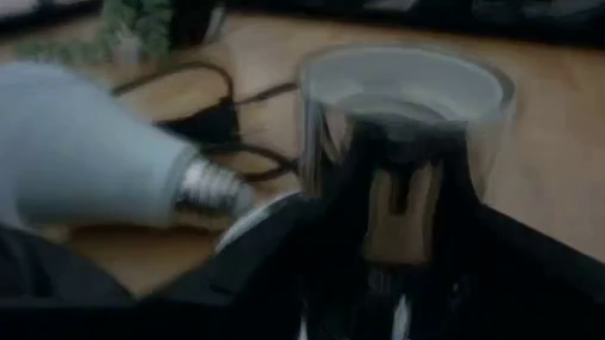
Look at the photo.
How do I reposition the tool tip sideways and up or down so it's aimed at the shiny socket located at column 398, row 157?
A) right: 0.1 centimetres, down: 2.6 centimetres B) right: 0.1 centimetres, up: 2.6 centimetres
B
